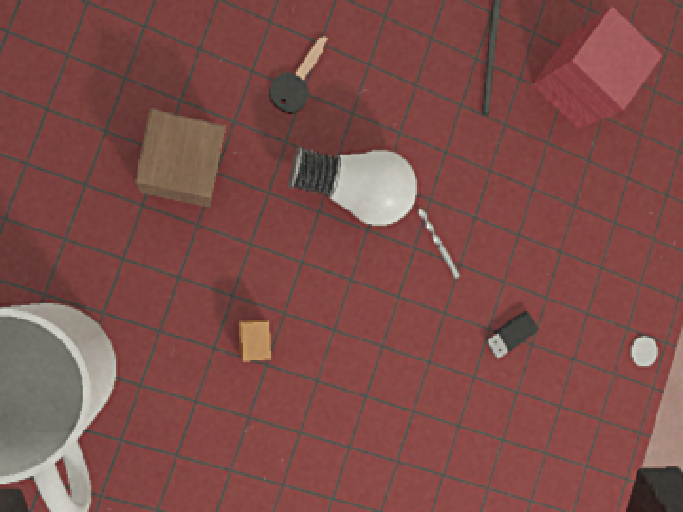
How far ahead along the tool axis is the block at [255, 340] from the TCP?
around 22.7 cm
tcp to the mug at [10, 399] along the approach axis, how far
around 20.5 cm
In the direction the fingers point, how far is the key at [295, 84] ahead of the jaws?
around 32.2 cm
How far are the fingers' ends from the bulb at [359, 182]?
around 26.8 cm
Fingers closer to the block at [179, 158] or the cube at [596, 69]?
the block
